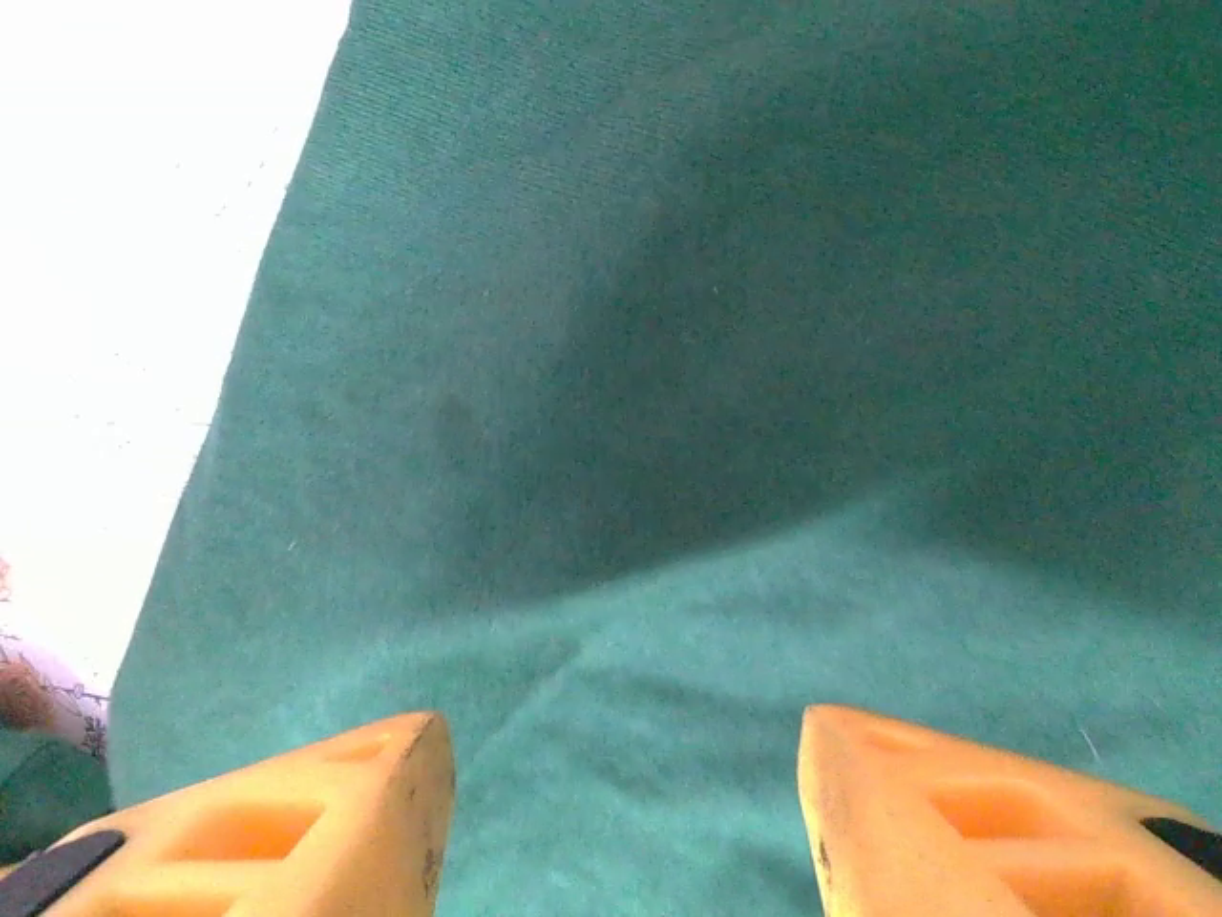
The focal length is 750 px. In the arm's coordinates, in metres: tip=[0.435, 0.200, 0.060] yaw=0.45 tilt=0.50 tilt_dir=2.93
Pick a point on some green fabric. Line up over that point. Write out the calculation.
Green fabric: at (764, 289)
Going straight down, the gripper lands at: (712, 632)
Error right in the picture ≈ 0.009 m
Error up in the picture ≈ 0.058 m
Picture right, in the arm's axes = (cos(yaw), sin(yaw)) = (cos(0.45), sin(0.45)) = (0.900, 0.435)
Picture up, in the arm's axes = (-sin(yaw), cos(yaw)) = (-0.435, 0.900)
Move = error right · picture right + error up · picture up = 0.009 · (0.900, 0.435) + 0.058 · (-0.435, 0.900) = (-0.017, 0.056) m
New position = tip + move = (0.435, 0.200) + (-0.017, 0.056) = (0.418, 0.256) m
Length of the move = √((-0.017)² + 0.056²) = 0.059 m
Lined up before the move (within 0.02 m)? 0.059 ≥ 0.02, so no
